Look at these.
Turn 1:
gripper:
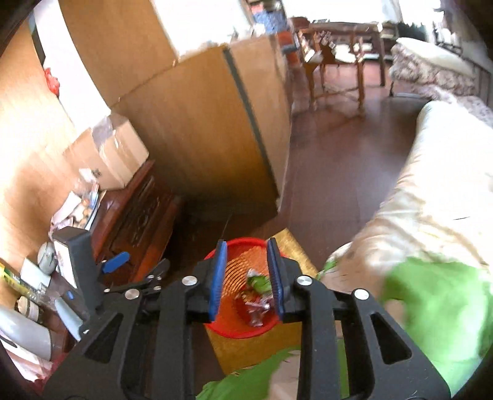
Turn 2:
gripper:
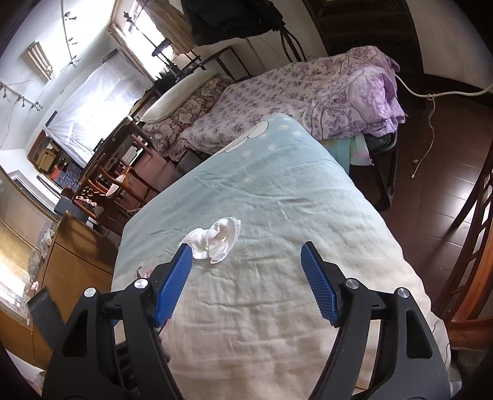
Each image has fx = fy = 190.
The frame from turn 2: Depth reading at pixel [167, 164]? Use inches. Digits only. 78.8
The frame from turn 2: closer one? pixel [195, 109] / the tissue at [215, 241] tissue at [215, 241]
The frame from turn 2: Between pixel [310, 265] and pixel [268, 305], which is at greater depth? pixel [268, 305]
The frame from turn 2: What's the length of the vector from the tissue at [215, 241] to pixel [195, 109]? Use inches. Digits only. 51.4
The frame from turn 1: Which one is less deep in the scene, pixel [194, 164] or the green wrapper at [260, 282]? green wrapper at [260, 282]
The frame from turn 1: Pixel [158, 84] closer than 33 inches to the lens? Yes
